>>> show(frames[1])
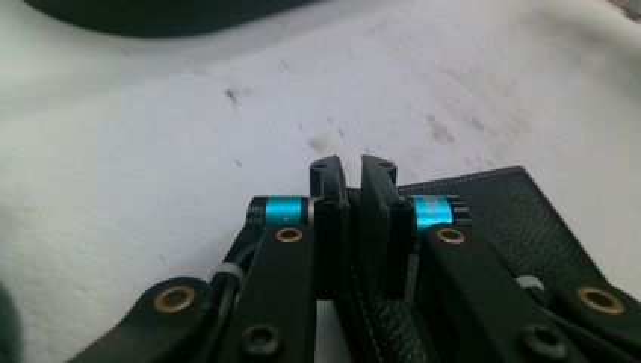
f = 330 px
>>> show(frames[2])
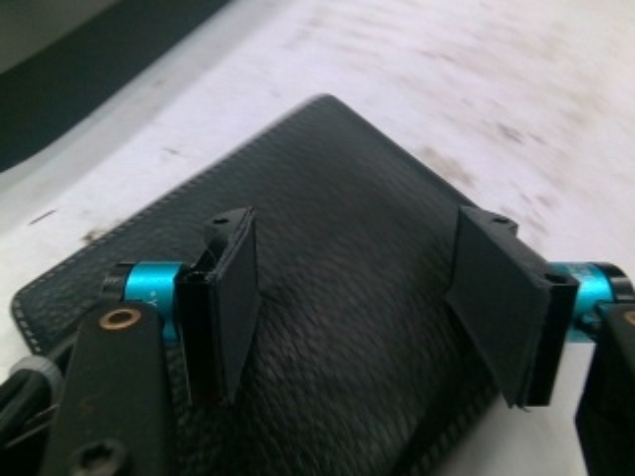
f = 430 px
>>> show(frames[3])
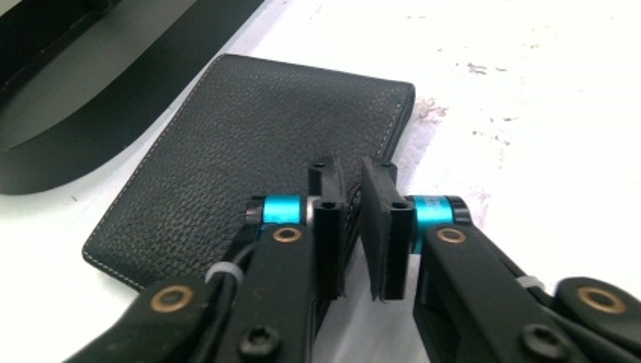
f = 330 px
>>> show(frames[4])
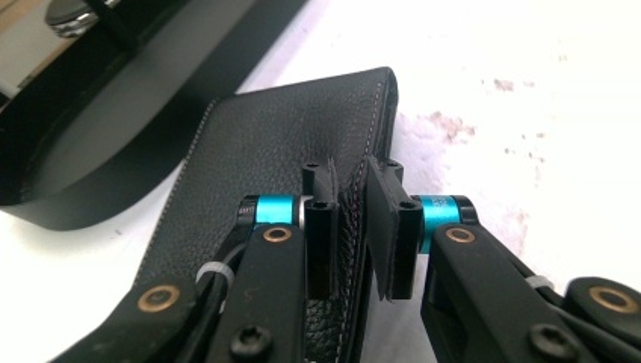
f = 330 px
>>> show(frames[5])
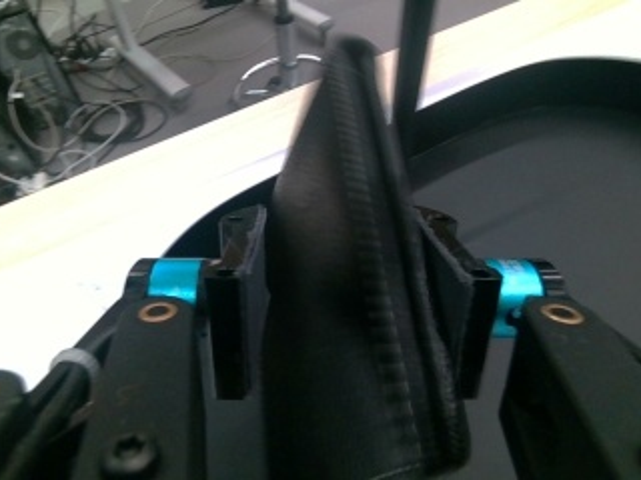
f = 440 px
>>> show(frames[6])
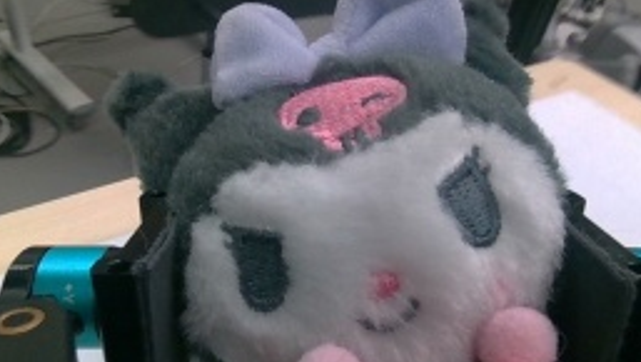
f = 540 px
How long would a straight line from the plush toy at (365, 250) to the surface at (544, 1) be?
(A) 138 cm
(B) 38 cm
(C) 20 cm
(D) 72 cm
(A)

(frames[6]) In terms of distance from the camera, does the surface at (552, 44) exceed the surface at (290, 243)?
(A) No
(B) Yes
(B)

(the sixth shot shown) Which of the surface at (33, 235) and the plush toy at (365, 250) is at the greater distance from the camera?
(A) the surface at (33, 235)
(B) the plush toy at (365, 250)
(A)

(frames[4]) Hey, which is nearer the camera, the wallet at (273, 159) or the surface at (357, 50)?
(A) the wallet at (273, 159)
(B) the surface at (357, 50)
(A)

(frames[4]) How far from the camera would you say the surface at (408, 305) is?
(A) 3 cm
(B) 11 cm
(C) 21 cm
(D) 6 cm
(B)

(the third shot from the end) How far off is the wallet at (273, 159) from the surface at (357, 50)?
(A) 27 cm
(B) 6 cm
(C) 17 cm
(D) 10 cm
(D)

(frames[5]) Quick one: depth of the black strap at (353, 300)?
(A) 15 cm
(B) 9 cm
(B)

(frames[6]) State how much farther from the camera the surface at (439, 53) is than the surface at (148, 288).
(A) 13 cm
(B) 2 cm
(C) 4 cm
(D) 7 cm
(B)

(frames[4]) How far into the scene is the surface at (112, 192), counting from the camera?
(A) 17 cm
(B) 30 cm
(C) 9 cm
(A)

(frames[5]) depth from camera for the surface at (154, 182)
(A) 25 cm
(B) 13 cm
(A)

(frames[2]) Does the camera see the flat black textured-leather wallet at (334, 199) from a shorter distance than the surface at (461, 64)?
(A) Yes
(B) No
(A)

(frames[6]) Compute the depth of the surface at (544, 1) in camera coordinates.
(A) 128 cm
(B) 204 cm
(A)

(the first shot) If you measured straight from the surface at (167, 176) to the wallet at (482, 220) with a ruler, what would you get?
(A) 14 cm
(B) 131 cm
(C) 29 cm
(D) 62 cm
(A)

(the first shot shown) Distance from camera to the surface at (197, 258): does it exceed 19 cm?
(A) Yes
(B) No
(B)

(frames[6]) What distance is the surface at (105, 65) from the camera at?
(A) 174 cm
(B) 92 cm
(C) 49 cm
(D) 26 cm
(A)

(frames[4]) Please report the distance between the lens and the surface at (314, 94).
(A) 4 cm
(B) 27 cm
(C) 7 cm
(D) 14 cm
(D)

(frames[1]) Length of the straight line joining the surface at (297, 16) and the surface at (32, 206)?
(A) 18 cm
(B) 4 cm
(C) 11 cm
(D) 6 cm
(A)

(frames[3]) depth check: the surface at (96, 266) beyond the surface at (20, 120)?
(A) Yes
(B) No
(B)

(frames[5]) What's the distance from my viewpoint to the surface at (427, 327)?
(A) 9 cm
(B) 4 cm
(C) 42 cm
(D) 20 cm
(A)

